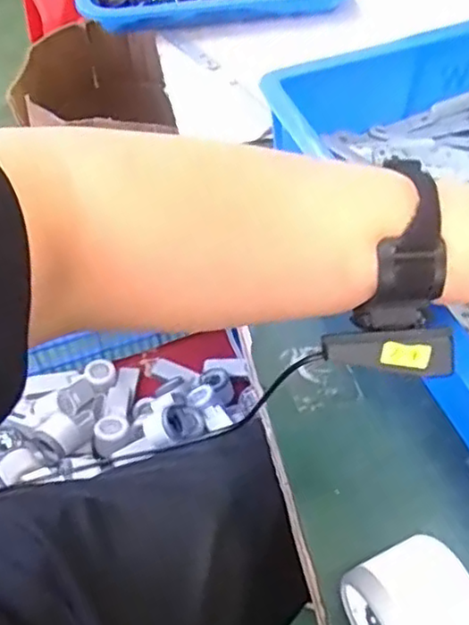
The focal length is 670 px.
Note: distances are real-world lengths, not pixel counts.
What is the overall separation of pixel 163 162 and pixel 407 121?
368 mm

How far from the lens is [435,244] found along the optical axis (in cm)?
33.2

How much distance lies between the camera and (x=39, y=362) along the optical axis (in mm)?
1269

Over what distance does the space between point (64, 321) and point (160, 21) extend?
542 mm

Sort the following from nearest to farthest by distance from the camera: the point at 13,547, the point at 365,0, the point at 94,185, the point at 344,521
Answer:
the point at 94,185 → the point at 344,521 → the point at 13,547 → the point at 365,0

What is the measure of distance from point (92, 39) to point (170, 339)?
0.619 meters

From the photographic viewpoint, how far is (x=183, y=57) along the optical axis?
0.725 metres

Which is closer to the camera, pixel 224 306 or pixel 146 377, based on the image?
pixel 224 306

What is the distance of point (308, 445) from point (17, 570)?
0.224 meters

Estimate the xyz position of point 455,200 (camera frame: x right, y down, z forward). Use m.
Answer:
(0.112, -0.057, 0.338)

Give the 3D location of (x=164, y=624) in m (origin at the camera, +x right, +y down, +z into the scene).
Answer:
(-0.052, 0.232, 0.509)

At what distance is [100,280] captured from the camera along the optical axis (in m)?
0.313

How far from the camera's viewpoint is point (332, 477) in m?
0.430

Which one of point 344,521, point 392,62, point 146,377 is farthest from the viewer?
point 146,377

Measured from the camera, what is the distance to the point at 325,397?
47.0cm

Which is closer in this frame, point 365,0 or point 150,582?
point 150,582

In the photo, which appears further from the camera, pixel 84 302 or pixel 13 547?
pixel 13 547

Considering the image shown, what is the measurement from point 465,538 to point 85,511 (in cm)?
28.2

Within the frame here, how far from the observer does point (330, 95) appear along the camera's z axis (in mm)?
565

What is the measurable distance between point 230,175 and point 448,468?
0.790 feet

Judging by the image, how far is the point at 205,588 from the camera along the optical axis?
52.1 cm

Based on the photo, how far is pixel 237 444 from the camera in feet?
1.983

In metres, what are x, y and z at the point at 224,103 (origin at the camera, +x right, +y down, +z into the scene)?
(-0.010, -0.224, 0.712)
